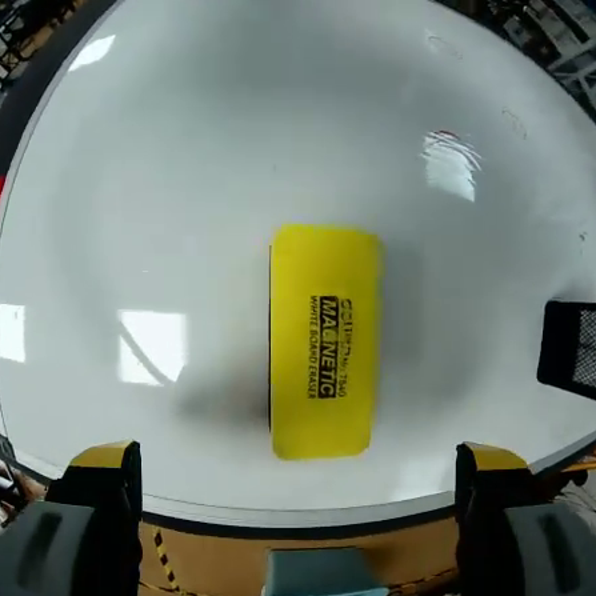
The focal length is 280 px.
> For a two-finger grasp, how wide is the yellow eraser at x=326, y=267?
1.9 inches
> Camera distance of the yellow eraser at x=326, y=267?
4.7 inches
